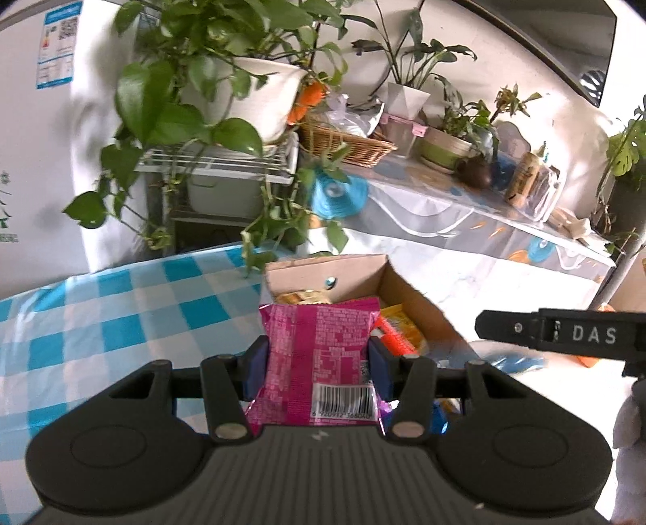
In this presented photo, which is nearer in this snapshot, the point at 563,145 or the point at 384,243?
the point at 384,243

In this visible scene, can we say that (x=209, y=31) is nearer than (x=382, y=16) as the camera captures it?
Yes

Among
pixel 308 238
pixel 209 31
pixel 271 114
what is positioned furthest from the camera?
pixel 308 238

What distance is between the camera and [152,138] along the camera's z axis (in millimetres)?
253

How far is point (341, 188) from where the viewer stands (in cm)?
49.6

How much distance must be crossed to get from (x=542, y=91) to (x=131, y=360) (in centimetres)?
126.8

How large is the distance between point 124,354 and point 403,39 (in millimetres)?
886

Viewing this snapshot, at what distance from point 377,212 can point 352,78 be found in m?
0.416

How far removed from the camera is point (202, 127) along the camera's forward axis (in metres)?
0.293

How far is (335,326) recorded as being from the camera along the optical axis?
0.150 m

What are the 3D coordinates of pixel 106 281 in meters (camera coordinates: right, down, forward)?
(-0.318, 0.015, 0.368)

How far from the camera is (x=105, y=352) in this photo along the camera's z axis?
270 millimetres

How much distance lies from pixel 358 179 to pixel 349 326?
39.1 centimetres

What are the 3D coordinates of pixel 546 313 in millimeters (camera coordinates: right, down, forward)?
(92, 17, 96)

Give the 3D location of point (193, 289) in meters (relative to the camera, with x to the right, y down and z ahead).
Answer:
(-0.180, 0.026, 0.404)

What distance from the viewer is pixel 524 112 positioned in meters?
0.609

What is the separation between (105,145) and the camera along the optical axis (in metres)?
0.338

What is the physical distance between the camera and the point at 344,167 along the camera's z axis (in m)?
0.523

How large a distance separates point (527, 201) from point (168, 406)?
2.843ft

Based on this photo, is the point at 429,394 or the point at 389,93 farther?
the point at 389,93

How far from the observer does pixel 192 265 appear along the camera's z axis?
1.474 feet

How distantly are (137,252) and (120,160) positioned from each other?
0.299 metres

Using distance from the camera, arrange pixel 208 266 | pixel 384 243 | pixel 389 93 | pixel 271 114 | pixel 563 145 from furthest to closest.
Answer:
pixel 563 145 → pixel 389 93 → pixel 384 243 → pixel 208 266 → pixel 271 114
